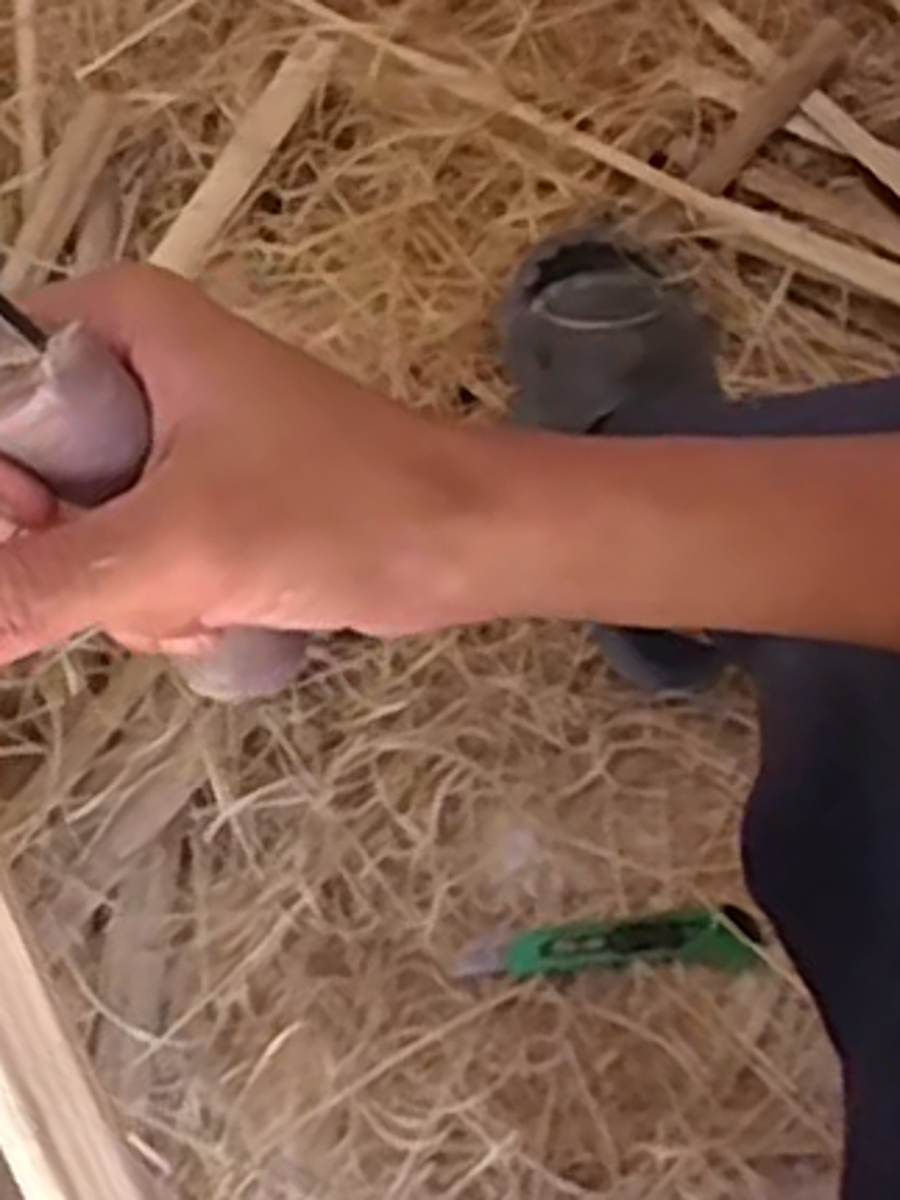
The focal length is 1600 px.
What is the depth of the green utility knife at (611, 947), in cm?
88.9
